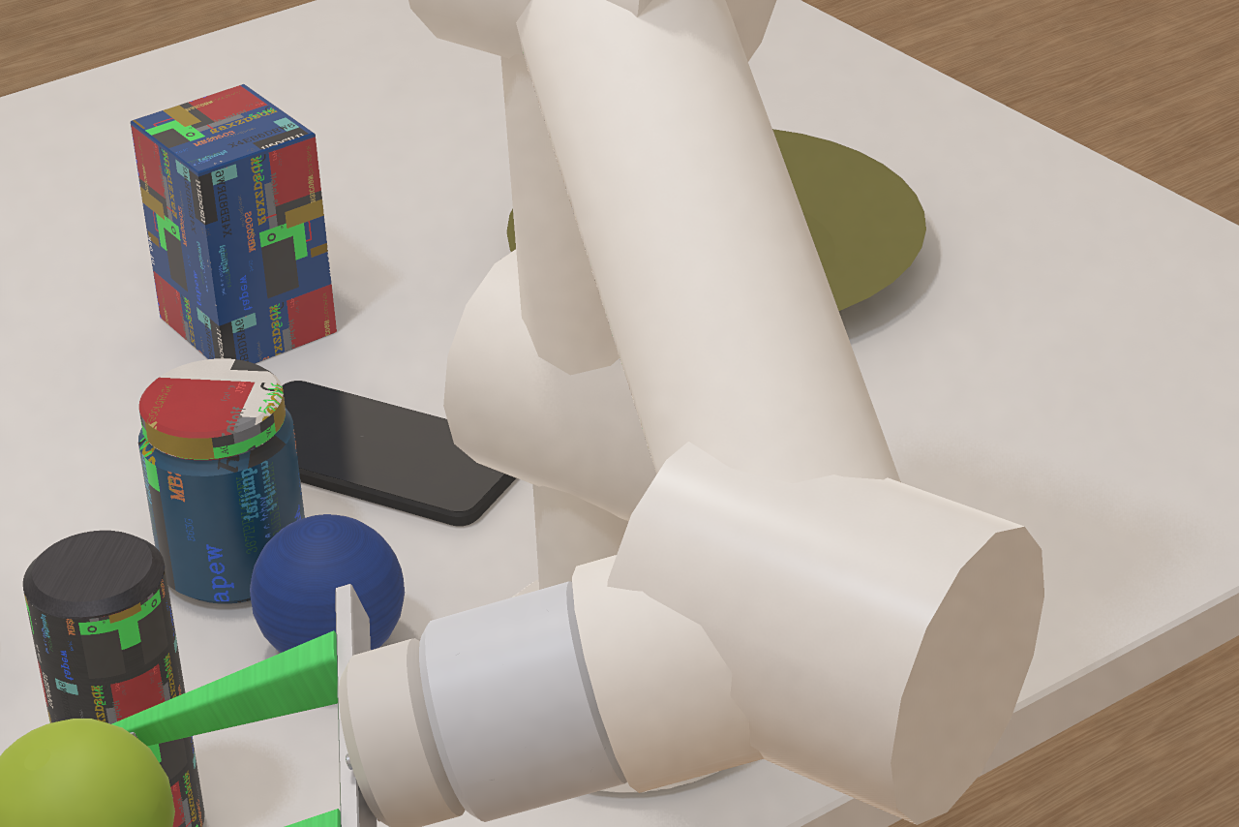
### From the camera's point of view, is the spot at (669, 155) more than 100 cm away? Return a boolean.
False

### what depth is the spot at (689, 397) at
Measure in cm.
Roughly 79.9 cm from the viewpoint.

### Depth estimate for the jar at (217, 473), please. Measure in cm.
Somewhere near 112.6 cm.

### Is the ball at (314, 574) more in the foreground than the box at (235, 225)? Return a boolean.
True

